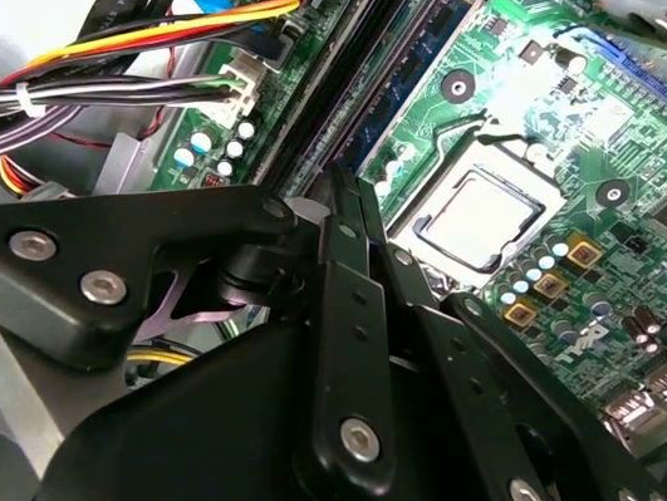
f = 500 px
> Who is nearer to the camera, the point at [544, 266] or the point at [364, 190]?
the point at [364, 190]
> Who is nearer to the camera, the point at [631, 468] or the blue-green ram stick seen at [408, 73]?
the point at [631, 468]
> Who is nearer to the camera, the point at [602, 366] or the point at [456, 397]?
the point at [456, 397]
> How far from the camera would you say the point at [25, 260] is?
68 millimetres
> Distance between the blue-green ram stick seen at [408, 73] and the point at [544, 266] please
96 millimetres
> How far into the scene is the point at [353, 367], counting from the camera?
76 millimetres
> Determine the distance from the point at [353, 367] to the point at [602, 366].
209 millimetres
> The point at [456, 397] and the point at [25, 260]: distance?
69 millimetres
